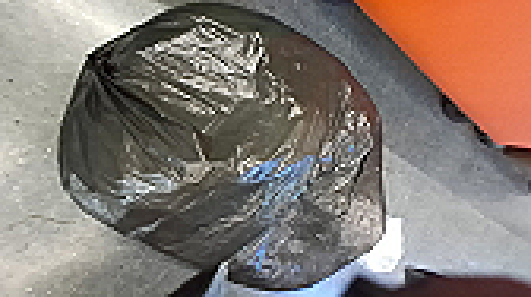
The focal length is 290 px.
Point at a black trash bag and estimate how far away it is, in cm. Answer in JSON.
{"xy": [219, 153], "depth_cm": 22.5}
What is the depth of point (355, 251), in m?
0.30
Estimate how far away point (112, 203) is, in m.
0.23
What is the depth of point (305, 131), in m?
0.26
